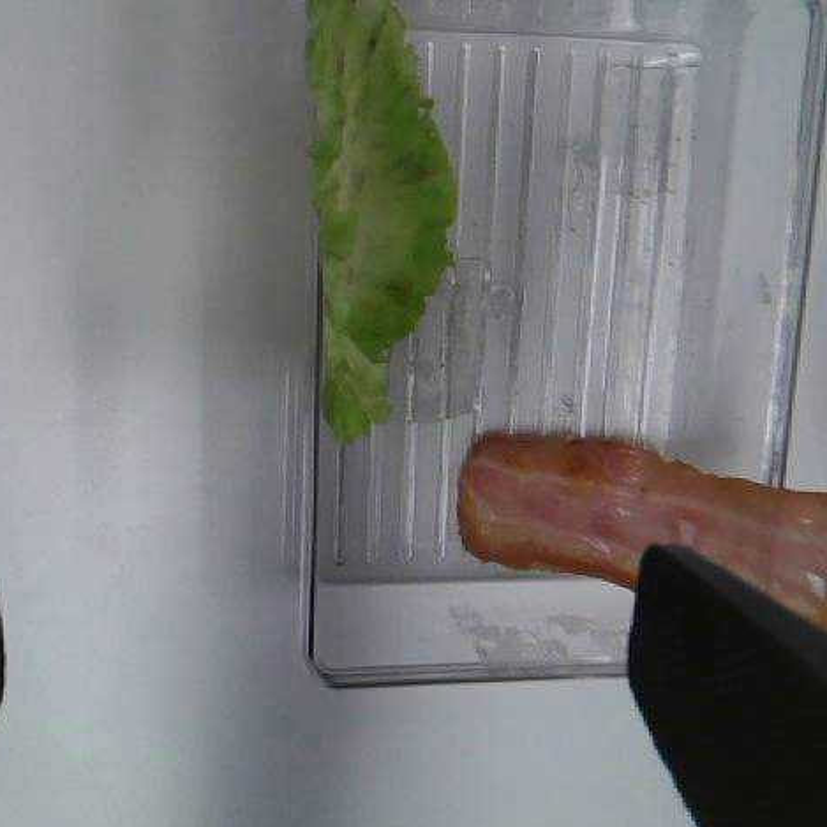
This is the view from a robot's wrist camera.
Q: For an observer opposite the camera and looking at it, does the bacon at column 543, row 503 appear to the left of the lettuce at column 383, row 177?
A: Yes
Q: If a printer prints this photo starting from its bottom edge, which of the bacon at column 543, row 503 or the lettuce at column 383, row 177 gets printed first?
A: The bacon
Q: Suppose the lettuce at column 383, row 177 is dragged straight away from the bacon at column 543, row 503. Which way does it move in the camera's view, left or right?
A: Left
